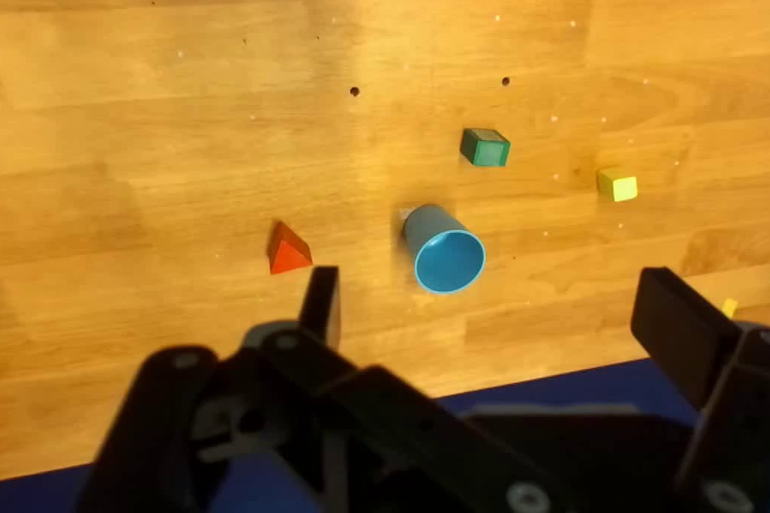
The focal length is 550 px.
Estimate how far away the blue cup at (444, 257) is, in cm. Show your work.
Real size ≈ 10.4 cm
Edges: (405, 223), (472, 282)
Apparent size = √((472 − 405)² + (282 − 223)²) = 89 px
Depth = focal length × real size ÷ apparent size = 550 × 10.4 ÷ 89 = 64.3 cm
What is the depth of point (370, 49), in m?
0.547
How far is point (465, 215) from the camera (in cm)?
66.5
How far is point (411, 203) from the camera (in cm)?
64.2
